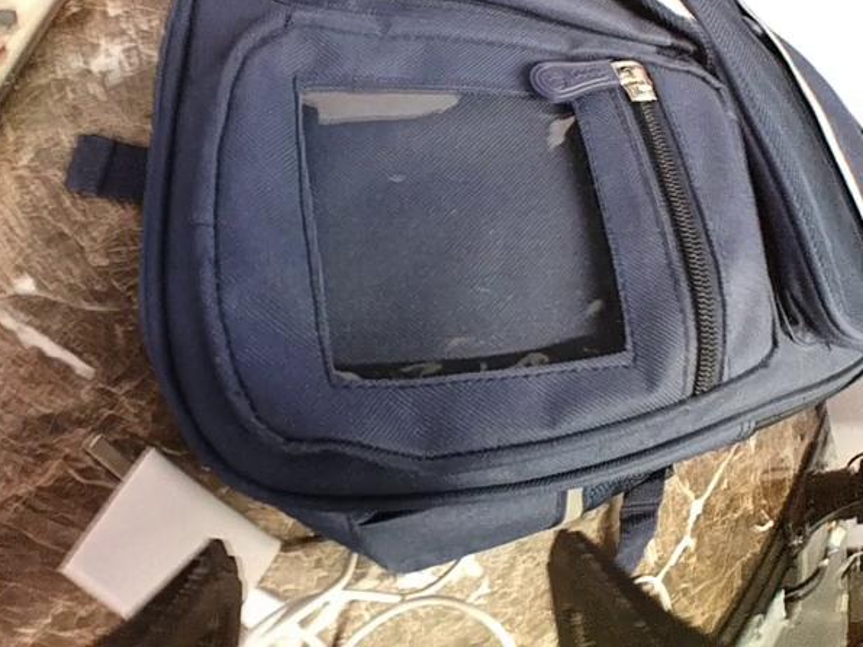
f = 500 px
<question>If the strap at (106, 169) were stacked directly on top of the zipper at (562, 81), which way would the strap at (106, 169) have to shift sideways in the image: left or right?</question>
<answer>Right.</answer>
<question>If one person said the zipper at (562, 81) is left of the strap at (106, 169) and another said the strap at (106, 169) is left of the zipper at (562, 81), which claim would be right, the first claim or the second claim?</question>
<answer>The second claim.</answer>
